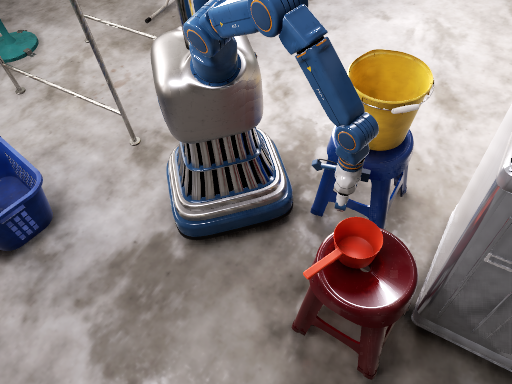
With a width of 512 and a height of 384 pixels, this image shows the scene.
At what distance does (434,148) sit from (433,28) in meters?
1.064

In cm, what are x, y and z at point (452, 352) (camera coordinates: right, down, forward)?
(70.5, 57.6, 150.4)

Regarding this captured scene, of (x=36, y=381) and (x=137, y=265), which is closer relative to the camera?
(x=36, y=381)

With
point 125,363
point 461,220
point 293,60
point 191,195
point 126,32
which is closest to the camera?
point 461,220

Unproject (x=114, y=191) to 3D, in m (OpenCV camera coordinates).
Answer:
(-0.699, -0.002, 2.071)

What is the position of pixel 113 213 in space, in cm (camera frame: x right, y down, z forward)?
(-67.6, 10.2, 199.0)

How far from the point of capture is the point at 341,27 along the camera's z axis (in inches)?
109.38

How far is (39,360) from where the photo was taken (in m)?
1.595

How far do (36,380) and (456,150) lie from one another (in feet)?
6.828

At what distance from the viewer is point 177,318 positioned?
5.431 feet

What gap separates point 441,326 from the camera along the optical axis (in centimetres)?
145.4

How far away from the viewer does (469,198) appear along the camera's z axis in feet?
4.356

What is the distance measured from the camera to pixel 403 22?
276.1 cm

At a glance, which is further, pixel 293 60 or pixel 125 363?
pixel 293 60

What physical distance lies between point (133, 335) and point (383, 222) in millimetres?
1089

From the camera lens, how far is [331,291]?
123.5cm

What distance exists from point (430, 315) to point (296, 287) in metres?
0.507

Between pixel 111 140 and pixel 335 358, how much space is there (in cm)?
159.3

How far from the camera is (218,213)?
1.734 m

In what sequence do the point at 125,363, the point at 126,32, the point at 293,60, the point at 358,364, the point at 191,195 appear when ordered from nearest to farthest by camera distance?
the point at 358,364 < the point at 125,363 < the point at 191,195 < the point at 293,60 < the point at 126,32

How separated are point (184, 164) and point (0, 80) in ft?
5.913

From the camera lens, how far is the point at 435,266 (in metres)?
1.488

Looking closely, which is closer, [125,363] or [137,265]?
[125,363]
